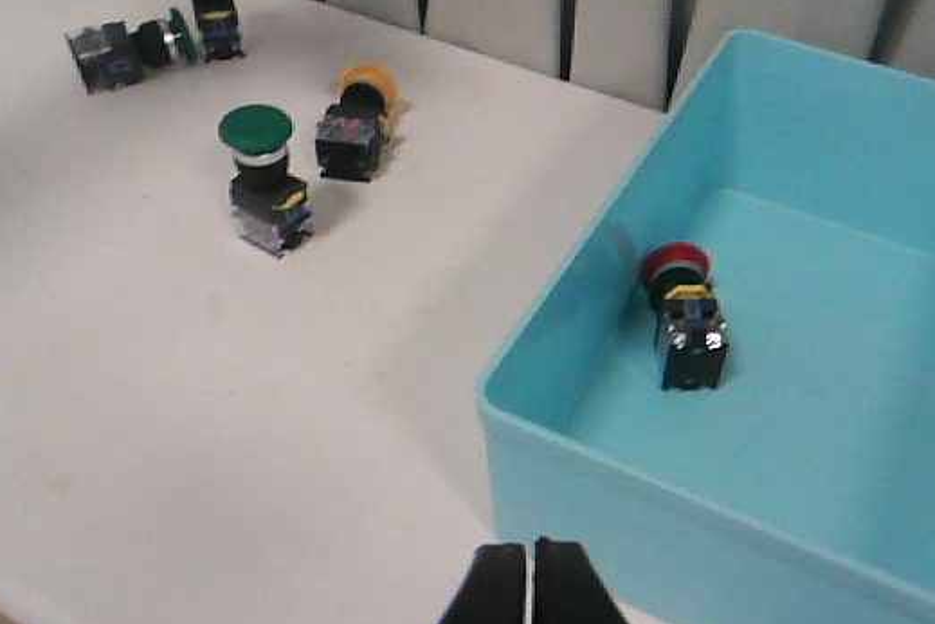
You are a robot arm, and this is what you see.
Drag the box @ (874,514) horizontally toward the nearest side edge of the frame. Which of its sides is at the back, right or left?
a: left b: right
a
If the green button @ (256,130) is the target, which direction of camera turn would worsen the aim, left or right?
a: right b: left
a
